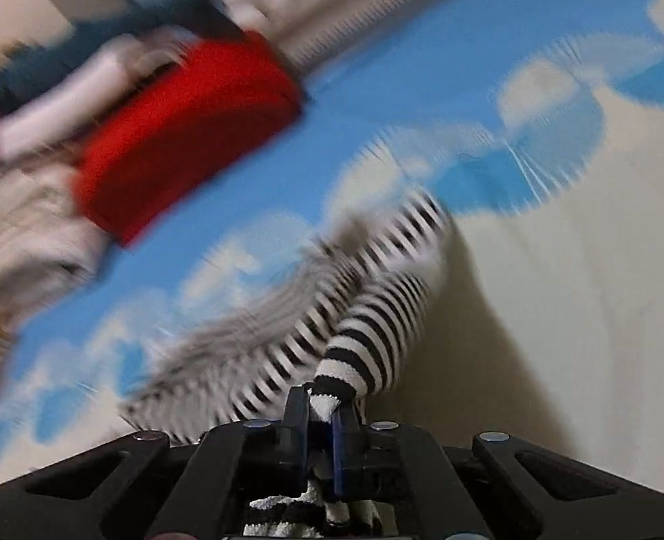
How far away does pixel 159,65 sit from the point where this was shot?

The camera is 108.0 centimeters from pixel 159,65.

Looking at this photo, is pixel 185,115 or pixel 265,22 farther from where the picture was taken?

That would be pixel 265,22.

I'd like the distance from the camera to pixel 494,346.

About 43.3 centimeters.

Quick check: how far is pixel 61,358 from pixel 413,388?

I get 92.3 centimeters.

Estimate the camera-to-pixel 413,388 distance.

It's 45.5 centimeters away.

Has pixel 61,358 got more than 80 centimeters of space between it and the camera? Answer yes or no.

Yes

